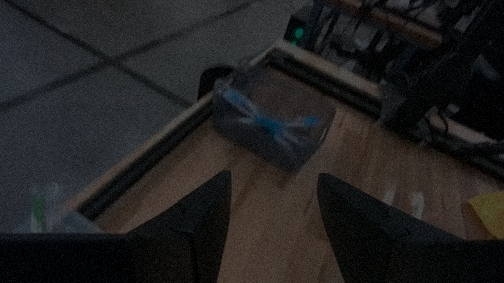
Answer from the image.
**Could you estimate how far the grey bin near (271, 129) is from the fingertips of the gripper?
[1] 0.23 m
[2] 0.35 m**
2

